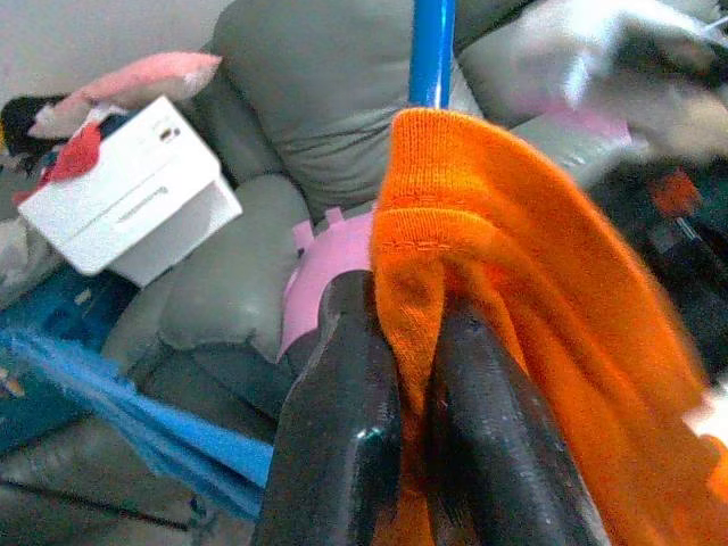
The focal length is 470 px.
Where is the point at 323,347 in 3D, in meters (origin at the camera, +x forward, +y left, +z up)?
(0.067, 0.006, -0.011)

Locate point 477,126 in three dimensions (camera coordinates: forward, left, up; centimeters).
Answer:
(7.2, -1.8, 2.3)

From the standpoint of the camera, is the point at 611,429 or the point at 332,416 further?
the point at 611,429

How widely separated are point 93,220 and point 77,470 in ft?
1.771

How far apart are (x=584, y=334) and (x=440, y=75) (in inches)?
2.23

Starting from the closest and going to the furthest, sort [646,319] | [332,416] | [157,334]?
[332,416]
[646,319]
[157,334]

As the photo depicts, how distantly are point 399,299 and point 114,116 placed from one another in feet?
3.568

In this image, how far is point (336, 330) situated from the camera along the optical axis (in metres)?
0.069

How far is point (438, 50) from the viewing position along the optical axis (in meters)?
0.087

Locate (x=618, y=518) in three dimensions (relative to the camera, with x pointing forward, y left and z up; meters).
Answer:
(0.091, -0.051, -0.049)

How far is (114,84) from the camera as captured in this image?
997mm

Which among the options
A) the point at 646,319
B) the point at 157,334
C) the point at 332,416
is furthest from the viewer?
the point at 157,334

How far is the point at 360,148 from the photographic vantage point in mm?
1123

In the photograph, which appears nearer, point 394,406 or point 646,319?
point 394,406

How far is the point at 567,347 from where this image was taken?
0.089m

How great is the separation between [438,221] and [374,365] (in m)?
0.024

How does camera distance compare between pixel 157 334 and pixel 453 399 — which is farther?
pixel 157 334

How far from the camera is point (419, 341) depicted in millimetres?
69

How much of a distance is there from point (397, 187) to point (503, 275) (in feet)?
0.093

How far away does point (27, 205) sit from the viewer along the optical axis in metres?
0.905

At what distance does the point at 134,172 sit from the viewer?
925mm

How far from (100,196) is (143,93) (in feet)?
0.845

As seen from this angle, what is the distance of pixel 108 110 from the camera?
3.295 ft
